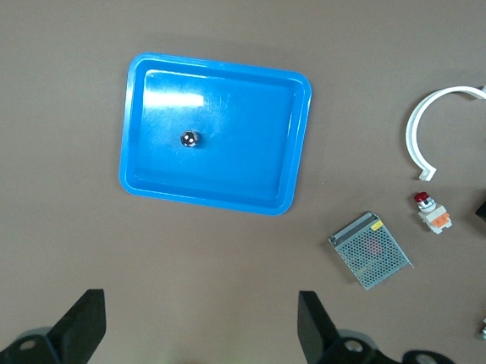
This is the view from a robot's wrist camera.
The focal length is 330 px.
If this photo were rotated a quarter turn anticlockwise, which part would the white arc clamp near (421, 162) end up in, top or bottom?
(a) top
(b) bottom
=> (a)
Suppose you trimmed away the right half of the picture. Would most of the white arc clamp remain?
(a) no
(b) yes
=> (a)
